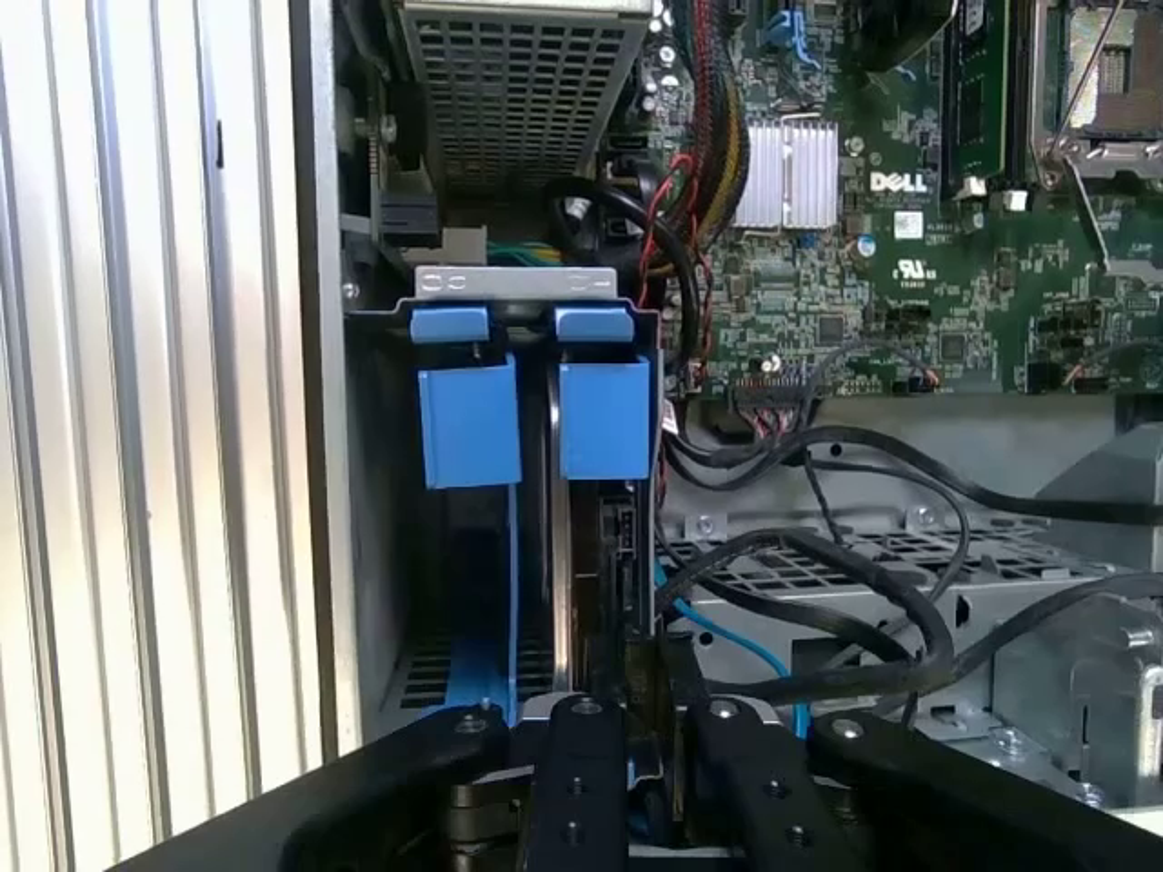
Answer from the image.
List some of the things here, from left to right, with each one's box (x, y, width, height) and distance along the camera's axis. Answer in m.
- silver heatsink: [400, 0, 252, 193]; 0.184 m
- green motherboard: [647, 0, 516, 396]; 0.319 m
- black cable: [654, 516, 256, 147]; 0.209 m
- black cable: [656, 529, 296, 176]; 0.178 m
- black cable: [661, 434, 106, 58]; 0.297 m
- black cable: [667, 432, 111, 37]; 0.301 m
- black cable: [729, 425, 434, 102]; 0.251 m
- silver heatsink: [734, 120, 106, 109]; 0.294 m
- black cable: [796, 338, 136, 93]; 0.306 m
- black cable: [927, 574, 236, 118]; 0.220 m

